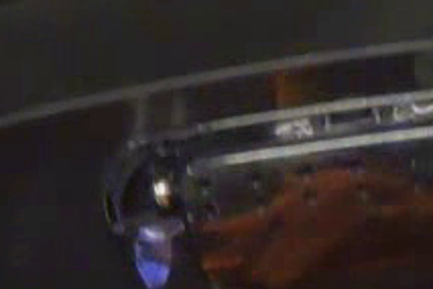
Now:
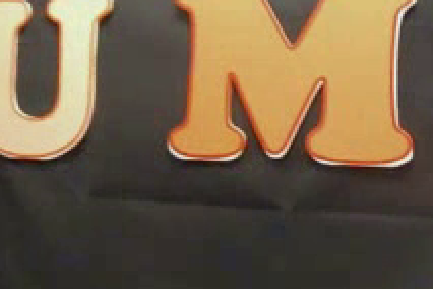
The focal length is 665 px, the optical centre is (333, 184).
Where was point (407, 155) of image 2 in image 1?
out of view
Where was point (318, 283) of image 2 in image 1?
[246, 53]
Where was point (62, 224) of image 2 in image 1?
out of view
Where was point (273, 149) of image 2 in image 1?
out of view
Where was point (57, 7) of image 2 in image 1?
out of view
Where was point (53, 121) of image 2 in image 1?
out of view
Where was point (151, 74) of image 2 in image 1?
out of view
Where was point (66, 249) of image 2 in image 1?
out of view
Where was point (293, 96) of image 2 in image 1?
out of view
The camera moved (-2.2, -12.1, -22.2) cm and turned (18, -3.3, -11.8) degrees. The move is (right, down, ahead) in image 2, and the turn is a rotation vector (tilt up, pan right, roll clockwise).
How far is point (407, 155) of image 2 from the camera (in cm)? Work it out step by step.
In image 1: out of view, so can't triangulate
Depth by eye ≈ 100.1 cm
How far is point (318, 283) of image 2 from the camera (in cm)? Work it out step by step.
In image 1: (246, 53)
Lens distortion: too large to triangulate
Depth by eye ≈ 103.1 cm
